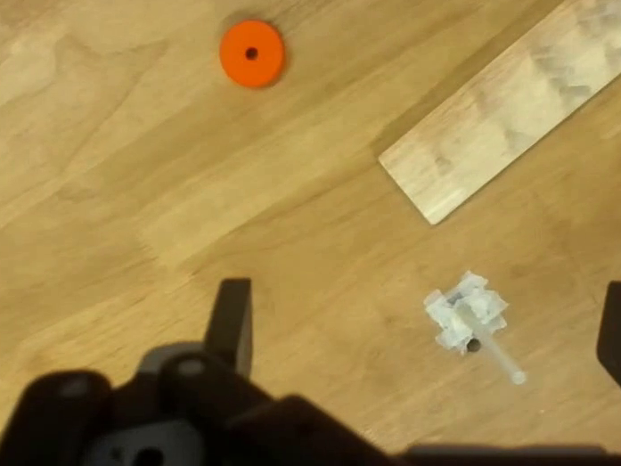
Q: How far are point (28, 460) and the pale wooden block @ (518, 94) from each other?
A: 34.8 centimetres
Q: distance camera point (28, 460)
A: 9.1 centimetres
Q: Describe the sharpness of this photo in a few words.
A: Slightly soft, low resolution
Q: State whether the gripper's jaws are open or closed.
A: Open
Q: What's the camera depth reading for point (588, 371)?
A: 42.3 centimetres
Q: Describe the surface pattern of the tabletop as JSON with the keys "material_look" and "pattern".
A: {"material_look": "wood", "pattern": "streaky grain"}
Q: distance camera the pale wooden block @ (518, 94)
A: 37.9 centimetres
